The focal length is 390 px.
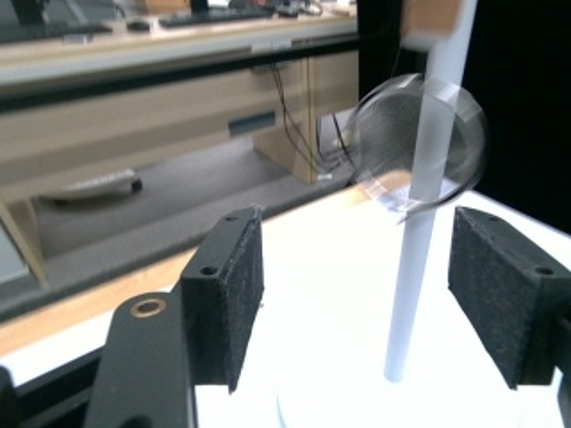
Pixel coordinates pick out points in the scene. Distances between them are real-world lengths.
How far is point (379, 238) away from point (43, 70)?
108.2 centimetres

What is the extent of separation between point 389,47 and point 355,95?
1.337 feet

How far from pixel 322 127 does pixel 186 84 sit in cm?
72.7

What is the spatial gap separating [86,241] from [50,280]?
0.220 m

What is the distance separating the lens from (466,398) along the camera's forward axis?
0.318 meters

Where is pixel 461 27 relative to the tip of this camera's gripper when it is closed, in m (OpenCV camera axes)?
(0.068, -0.099, 0.071)

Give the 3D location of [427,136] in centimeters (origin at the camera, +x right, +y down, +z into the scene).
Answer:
(8.0, -4.4, 21.3)

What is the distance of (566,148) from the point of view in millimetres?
1079

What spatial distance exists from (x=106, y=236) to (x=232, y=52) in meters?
0.863

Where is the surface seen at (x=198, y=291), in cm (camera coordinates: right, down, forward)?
(-1.5, 1.4, 7.1)

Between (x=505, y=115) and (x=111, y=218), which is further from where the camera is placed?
(x=111, y=218)

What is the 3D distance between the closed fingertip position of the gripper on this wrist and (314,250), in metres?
0.400

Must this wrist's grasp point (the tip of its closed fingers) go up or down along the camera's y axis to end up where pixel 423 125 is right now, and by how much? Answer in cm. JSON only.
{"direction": "up", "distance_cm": 5.7}

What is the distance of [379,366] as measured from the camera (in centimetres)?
35.2

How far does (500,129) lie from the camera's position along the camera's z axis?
4.059 ft

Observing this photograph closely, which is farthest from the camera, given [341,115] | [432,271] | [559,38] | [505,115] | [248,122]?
[341,115]

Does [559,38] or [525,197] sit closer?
[559,38]

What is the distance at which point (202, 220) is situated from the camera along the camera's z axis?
64.17 inches

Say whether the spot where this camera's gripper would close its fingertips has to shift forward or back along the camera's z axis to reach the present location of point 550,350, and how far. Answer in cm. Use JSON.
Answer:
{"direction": "back", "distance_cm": 4.2}

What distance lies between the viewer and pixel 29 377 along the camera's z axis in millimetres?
380

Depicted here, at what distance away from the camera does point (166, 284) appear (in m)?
0.496

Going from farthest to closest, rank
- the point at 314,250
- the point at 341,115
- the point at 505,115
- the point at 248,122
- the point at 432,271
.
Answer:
1. the point at 341,115
2. the point at 248,122
3. the point at 505,115
4. the point at 314,250
5. the point at 432,271

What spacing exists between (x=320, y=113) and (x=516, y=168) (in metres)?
0.823

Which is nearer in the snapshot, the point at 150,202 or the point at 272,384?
the point at 272,384

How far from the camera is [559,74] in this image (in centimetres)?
102.6

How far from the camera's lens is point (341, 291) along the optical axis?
0.445 m

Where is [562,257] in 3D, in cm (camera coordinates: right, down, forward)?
(34.7, 5.5, 45.5)
